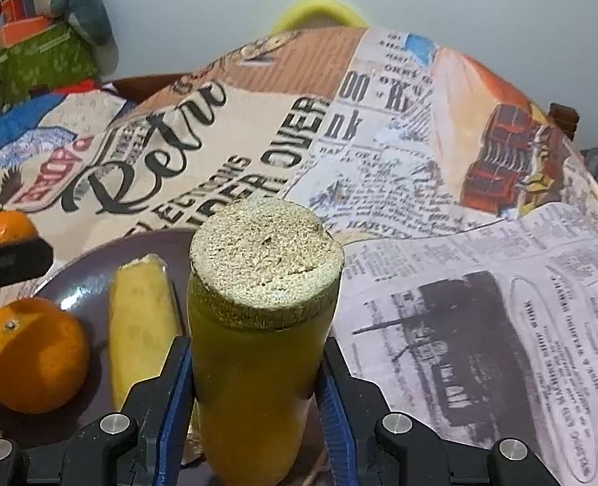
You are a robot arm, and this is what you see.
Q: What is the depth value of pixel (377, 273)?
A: 229mm
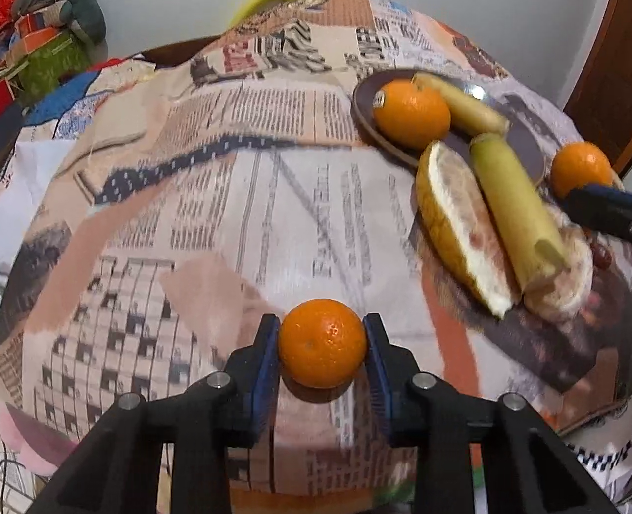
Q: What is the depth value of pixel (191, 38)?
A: 1120mm
